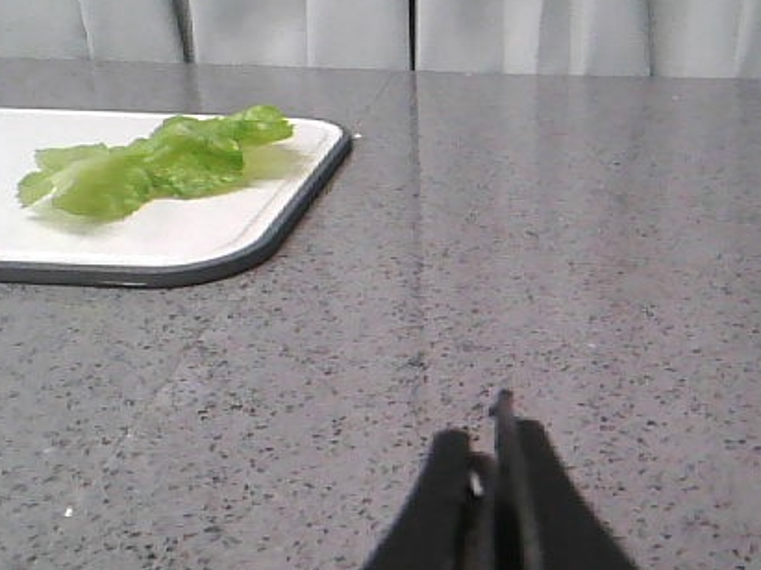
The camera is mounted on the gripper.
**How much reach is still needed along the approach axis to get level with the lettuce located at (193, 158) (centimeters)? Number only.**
36.3

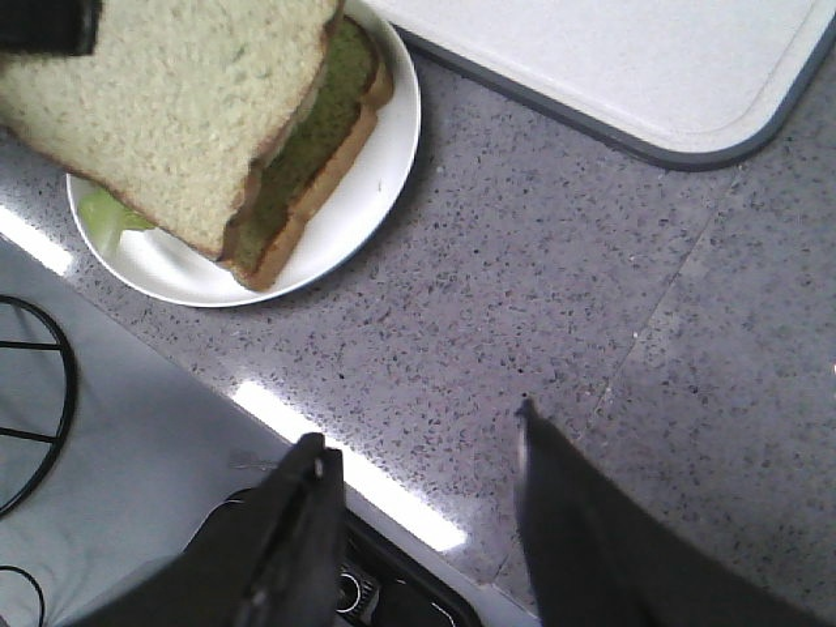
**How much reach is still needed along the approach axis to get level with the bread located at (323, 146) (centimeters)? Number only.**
21.4

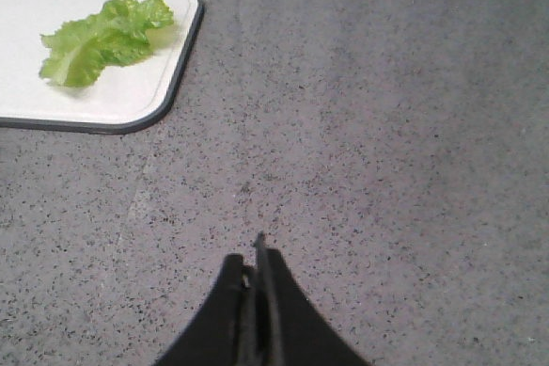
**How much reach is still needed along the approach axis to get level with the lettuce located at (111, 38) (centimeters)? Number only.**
37.3

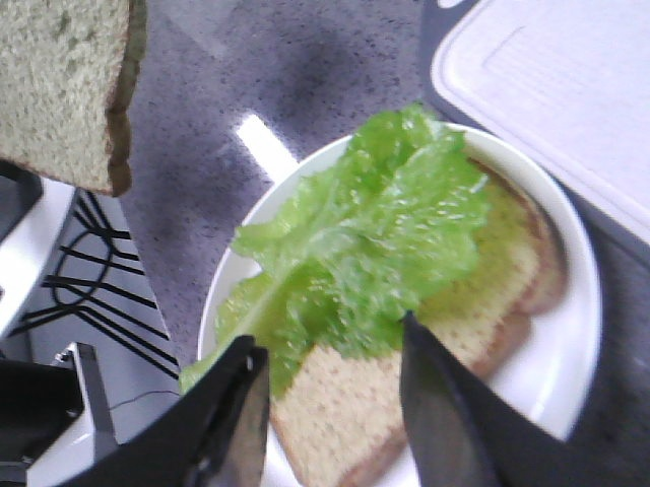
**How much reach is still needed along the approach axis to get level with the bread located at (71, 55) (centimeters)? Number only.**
13.9

